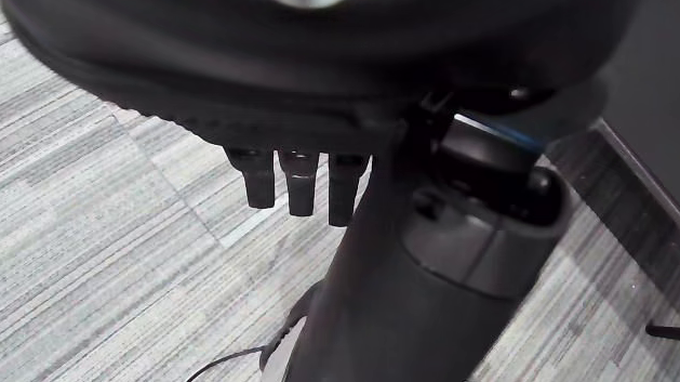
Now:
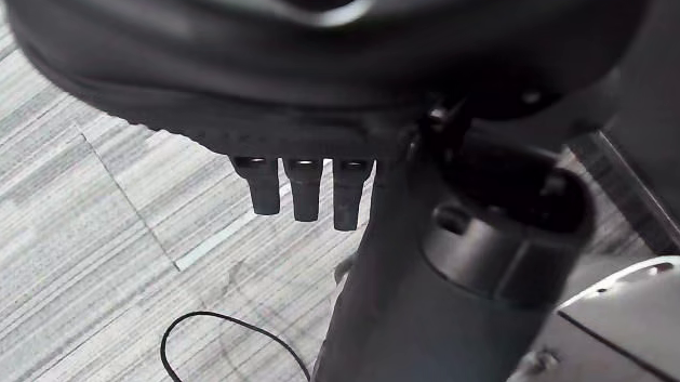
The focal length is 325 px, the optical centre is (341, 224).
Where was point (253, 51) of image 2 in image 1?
on the gripper
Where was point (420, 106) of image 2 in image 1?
on the gripper
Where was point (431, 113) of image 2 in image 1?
on the gripper
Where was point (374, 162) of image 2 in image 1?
on the gripper
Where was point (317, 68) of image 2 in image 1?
on the gripper
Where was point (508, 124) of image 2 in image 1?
on the gripper
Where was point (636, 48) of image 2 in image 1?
on the gripper
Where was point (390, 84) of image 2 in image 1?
on the gripper
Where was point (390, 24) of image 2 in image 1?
on the gripper
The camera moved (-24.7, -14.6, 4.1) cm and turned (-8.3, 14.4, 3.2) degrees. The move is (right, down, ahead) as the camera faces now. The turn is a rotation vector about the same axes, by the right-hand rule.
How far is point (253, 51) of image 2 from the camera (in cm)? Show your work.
In image 1: it moves with the camera, so can't triangulate
Estimated depth ≈ 4.7 cm
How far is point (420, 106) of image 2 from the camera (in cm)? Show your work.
In image 1: it moves with the camera, so can't triangulate
Estimated depth ≈ 5.8 cm
